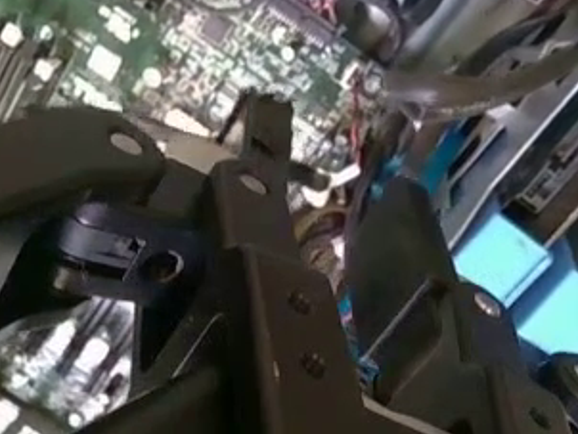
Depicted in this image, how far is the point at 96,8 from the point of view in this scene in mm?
347

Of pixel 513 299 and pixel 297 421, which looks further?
pixel 513 299

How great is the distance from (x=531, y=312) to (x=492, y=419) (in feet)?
0.470

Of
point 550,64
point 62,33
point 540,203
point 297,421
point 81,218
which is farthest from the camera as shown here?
point 62,33

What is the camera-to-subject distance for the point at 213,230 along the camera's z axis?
103 millimetres

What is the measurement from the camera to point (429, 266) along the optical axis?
0.124m

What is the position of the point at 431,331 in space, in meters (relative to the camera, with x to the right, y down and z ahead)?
(0.022, 0.018, 0.117)

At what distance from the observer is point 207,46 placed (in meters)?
0.345

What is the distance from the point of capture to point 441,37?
33.6 cm

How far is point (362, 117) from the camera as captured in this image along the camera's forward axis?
1.134 feet

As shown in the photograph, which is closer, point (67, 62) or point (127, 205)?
point (127, 205)

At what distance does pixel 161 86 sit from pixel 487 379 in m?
0.287

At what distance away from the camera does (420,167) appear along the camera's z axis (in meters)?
0.248

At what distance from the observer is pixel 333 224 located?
30.4 centimetres

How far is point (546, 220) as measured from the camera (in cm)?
21.4

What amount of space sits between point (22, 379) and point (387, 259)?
36.2 centimetres

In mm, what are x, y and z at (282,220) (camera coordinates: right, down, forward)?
(-1, 1, 109)

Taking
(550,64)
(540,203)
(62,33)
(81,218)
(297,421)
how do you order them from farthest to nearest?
(62,33) > (540,203) > (550,64) > (81,218) > (297,421)

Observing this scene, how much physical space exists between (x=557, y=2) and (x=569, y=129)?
5.8 centimetres

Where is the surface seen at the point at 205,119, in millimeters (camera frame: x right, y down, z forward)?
(-39, -46, 359)

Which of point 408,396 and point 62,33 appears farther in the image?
point 62,33

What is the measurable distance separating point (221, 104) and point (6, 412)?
0.230m

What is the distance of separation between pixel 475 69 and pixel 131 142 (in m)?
0.175
